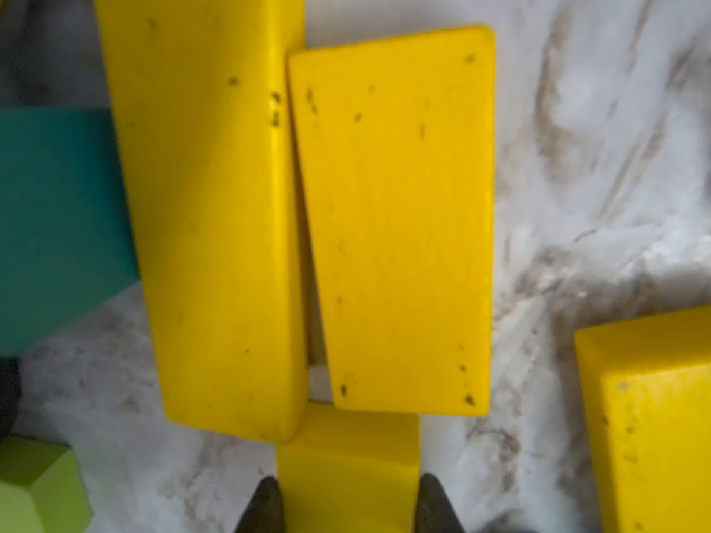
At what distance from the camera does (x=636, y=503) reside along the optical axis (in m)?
0.074

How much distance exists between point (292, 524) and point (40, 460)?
8.7 cm

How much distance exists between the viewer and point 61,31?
0.078 metres

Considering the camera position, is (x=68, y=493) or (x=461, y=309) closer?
(x=461, y=309)

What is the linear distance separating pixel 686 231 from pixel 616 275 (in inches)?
0.48

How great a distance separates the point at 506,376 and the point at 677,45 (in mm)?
60

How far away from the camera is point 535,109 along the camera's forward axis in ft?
0.222

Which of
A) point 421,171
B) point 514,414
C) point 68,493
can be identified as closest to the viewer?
point 421,171

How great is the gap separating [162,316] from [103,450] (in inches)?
2.70

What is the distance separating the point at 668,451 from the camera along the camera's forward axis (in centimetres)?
6.9

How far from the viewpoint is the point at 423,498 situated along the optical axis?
7.9 centimetres

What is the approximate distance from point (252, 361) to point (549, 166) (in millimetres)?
63

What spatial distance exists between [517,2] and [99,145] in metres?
0.072

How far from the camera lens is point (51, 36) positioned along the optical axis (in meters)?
0.078

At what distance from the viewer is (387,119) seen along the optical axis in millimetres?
59

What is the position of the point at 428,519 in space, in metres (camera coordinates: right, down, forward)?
(0.013, 0.043, 0.074)

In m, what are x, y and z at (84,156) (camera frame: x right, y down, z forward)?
(-0.045, -0.017, 0.067)

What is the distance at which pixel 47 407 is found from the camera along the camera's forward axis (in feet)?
0.382

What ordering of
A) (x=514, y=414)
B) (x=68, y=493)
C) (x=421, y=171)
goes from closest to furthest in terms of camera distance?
1. (x=421, y=171)
2. (x=514, y=414)
3. (x=68, y=493)

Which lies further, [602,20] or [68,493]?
[68,493]

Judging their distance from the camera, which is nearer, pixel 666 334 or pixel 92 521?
pixel 666 334

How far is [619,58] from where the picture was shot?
63mm

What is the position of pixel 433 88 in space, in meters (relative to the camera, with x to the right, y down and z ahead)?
(0.011, -0.023, 0.057)
